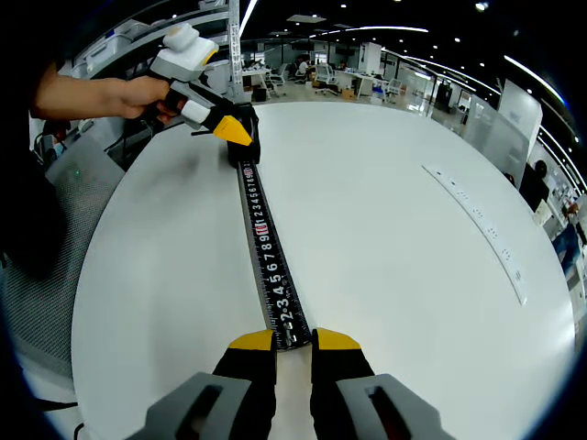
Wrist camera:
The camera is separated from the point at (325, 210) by 8.0 inches.
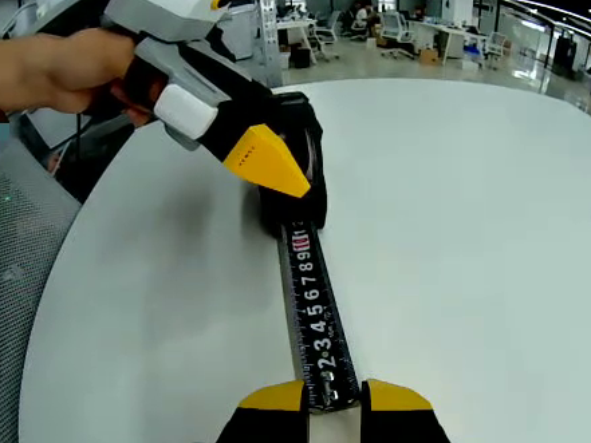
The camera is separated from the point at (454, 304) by 5.7 inches.
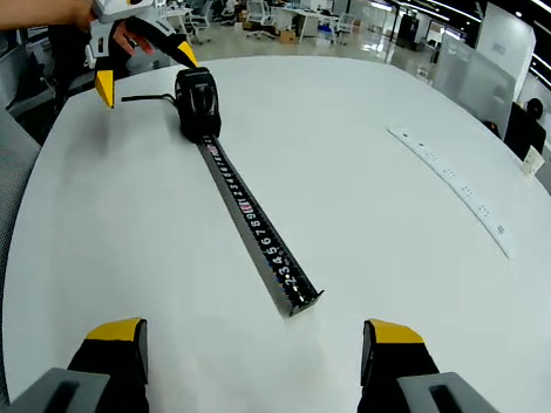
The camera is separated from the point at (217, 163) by 10.3 inches.
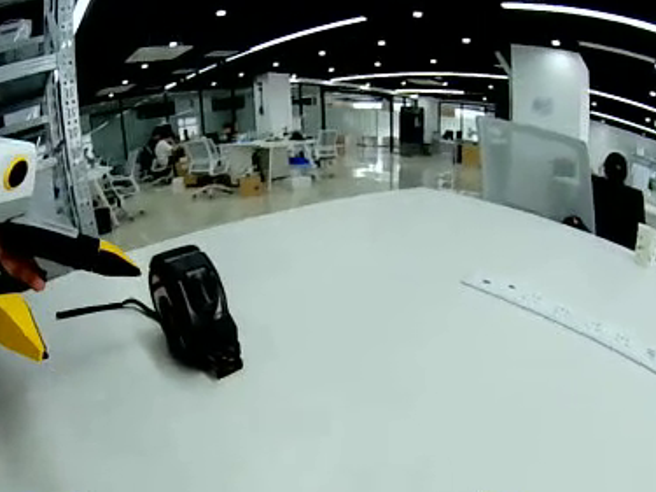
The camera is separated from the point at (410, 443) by 7.8 inches.
